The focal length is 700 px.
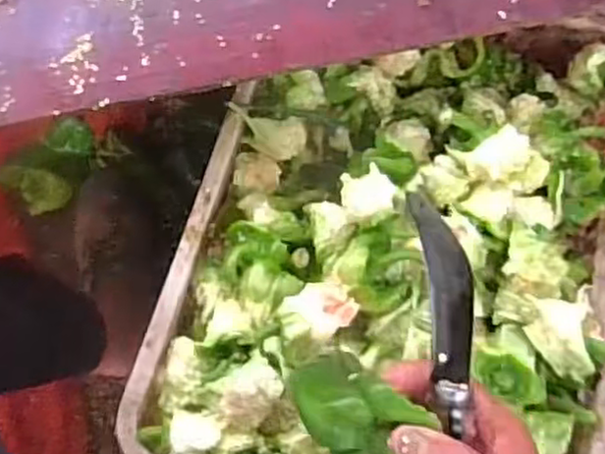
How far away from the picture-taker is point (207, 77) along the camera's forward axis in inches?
22.51

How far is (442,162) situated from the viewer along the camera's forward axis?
63.3cm

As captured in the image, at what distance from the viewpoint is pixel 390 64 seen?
2.251 feet

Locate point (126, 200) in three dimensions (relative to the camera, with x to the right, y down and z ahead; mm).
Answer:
(-226, -34, 870)

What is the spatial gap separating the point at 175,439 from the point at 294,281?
0.508 ft

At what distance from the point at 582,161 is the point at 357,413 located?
1.190 feet

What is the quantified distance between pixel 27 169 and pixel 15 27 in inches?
12.78

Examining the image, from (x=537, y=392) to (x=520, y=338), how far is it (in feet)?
0.141

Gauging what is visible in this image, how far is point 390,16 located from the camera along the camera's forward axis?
605 mm

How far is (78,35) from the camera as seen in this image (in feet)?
1.850

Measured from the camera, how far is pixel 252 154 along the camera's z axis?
666 mm

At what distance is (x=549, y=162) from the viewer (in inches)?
25.76

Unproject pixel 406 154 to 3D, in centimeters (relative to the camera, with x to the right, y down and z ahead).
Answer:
(8.5, -6.5, 62.5)

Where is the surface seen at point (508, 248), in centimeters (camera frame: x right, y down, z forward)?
(16.1, 1.3, 61.6)

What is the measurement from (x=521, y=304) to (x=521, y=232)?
0.057m

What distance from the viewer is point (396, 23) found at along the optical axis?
60.3 cm

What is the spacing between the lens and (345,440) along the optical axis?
411 millimetres
